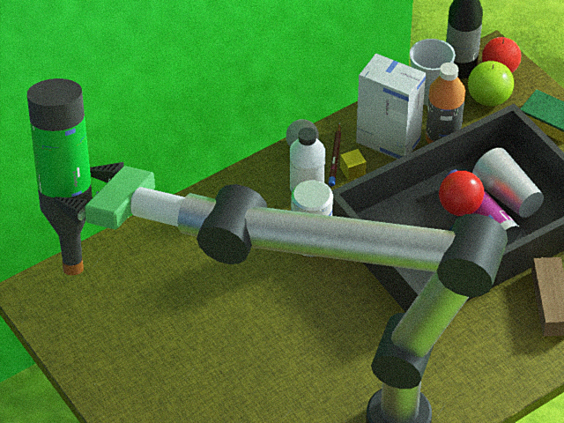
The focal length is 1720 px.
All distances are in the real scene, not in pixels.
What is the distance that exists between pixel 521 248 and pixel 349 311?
0.959ft

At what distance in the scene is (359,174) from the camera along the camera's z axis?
2939mm

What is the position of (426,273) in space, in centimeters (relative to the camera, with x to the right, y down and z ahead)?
(23.6, 10.1, 280.1)

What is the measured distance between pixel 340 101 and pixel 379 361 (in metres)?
1.138

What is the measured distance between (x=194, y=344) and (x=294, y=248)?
1.491 ft

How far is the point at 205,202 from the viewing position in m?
2.358

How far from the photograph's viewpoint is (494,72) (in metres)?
3.006

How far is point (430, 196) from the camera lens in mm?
2910

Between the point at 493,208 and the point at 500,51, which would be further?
the point at 500,51

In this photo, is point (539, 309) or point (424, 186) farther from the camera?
point (424, 186)

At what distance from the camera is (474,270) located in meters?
2.227

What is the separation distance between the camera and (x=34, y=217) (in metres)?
3.158

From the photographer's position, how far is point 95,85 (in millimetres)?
3027

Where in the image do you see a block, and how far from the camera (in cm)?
(549, 294), 272.9 cm

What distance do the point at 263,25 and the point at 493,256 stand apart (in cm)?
108.1

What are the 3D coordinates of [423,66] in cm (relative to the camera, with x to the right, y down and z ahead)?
(25.1, -25.7, 305.9)

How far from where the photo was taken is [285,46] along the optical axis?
3.272 m

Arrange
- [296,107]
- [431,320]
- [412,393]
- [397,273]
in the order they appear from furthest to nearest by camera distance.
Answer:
[296,107]
[397,273]
[412,393]
[431,320]
